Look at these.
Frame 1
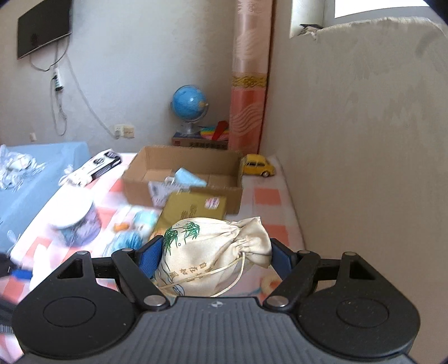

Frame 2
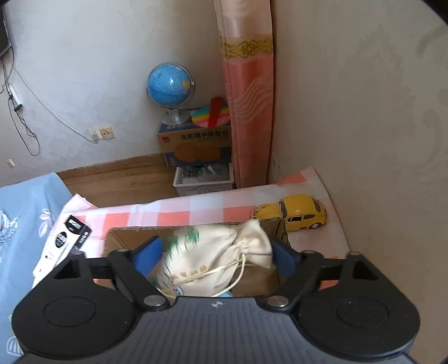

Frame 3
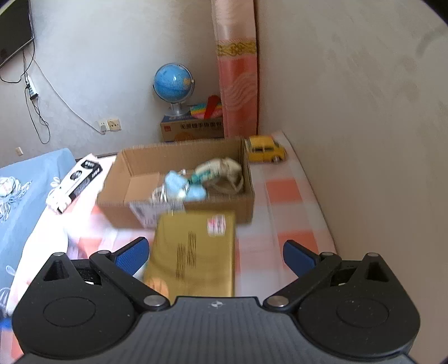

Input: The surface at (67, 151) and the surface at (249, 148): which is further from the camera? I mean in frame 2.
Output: the surface at (67, 151)
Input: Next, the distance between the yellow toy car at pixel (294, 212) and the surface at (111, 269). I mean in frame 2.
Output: ~10.2 in
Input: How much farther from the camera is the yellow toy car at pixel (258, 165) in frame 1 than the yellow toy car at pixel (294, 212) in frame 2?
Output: 8.6 in
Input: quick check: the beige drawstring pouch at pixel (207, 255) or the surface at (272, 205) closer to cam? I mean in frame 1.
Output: the beige drawstring pouch at pixel (207, 255)
